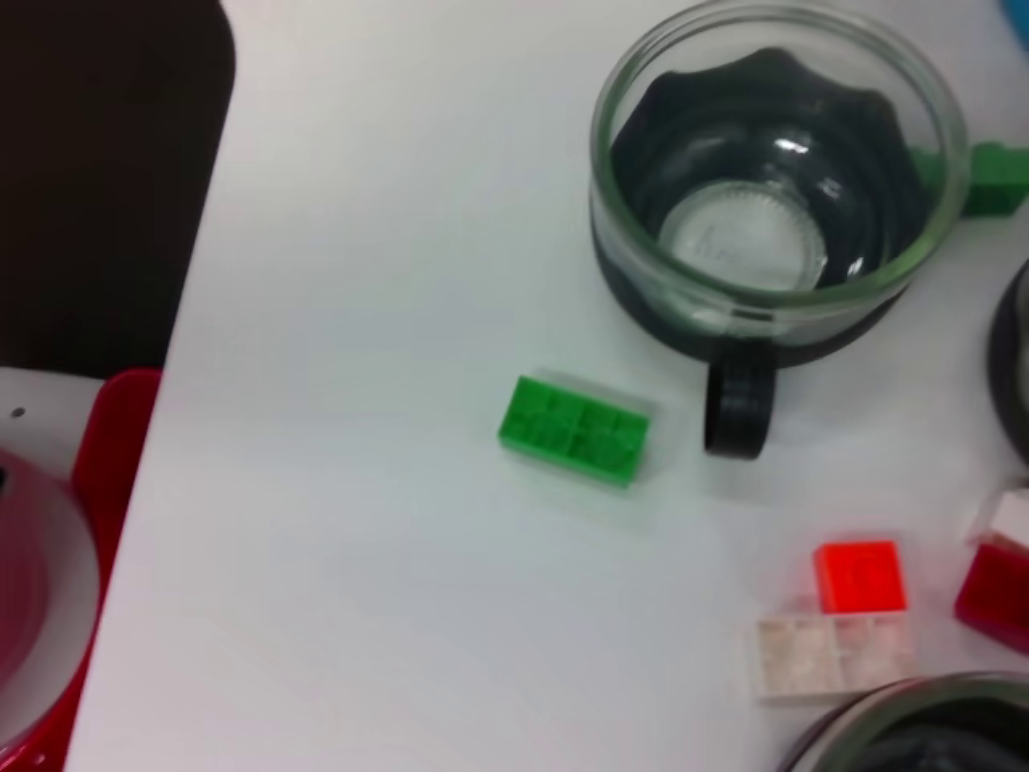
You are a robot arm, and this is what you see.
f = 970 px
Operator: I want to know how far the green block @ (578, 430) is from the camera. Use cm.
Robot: 22 cm
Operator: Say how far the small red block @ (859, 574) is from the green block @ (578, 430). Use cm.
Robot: 7 cm
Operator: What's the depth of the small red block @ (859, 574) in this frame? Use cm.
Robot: 21 cm
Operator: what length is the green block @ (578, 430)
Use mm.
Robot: 32 mm
